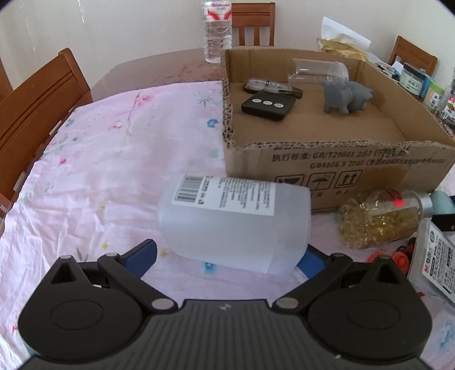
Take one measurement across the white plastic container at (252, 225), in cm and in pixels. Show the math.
Physical size ≈ 8.1 cm
Edge pixels: (157, 215), (309, 232)
Size in pixels = √((309 - 157)² + (232 - 215)²) = 153 px
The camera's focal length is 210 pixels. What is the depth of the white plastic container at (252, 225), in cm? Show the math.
Depth = focal length × physical size / size in pixels = 210 × 8.1 / 153 = 11.1 cm
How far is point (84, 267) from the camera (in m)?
0.08
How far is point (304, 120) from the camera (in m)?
0.23
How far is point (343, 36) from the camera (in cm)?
34.8
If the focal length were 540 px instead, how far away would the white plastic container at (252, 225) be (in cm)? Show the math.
Depth = focal length × physical size / size in pixels = 540 × 8.1 / 153 = 28.6 cm
